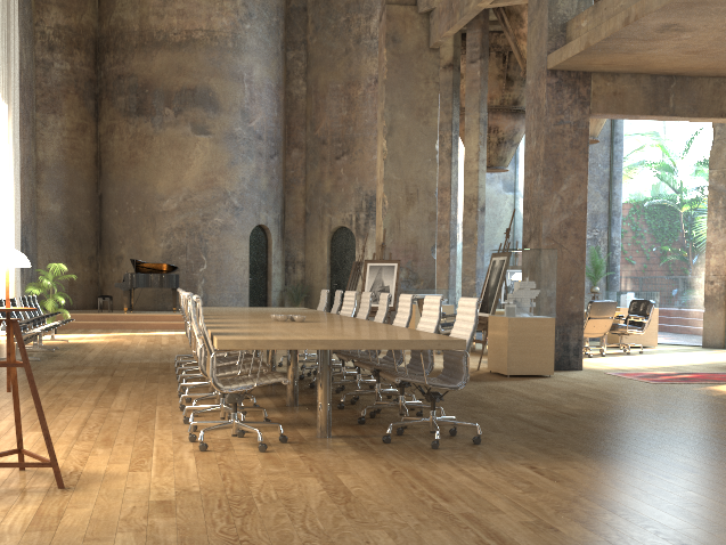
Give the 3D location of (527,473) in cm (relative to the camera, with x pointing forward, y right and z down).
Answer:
(590, 97, 119)

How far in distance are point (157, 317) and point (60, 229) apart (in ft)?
13.9

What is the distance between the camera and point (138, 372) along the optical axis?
1206 centimetres

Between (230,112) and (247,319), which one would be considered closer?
(247,319)

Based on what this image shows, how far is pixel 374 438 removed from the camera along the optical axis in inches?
282

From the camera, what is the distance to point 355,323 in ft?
29.0

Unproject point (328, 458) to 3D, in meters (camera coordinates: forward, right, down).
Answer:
(6.28, -0.22, 1.18)

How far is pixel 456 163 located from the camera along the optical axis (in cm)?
2123

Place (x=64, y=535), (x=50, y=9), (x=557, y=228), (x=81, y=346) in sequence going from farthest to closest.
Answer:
(x=50, y=9)
(x=81, y=346)
(x=557, y=228)
(x=64, y=535)

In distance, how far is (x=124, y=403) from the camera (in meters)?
8.99

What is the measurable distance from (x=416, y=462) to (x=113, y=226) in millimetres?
21162

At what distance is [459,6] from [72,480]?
1418cm

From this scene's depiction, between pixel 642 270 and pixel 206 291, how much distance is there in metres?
18.6

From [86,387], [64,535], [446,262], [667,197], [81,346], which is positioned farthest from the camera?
[667,197]

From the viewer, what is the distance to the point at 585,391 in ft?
34.7

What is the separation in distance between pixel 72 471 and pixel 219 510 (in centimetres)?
135

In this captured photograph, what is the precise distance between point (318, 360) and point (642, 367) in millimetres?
7842

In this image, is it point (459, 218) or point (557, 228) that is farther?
point (459, 218)

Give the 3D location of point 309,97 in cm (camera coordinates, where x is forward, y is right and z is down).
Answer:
(2786, -148, -475)

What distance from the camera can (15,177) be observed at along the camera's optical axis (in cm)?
2009

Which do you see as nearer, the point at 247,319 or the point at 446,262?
the point at 247,319

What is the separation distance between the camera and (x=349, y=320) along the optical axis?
9.33m

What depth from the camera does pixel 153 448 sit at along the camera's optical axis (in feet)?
21.5
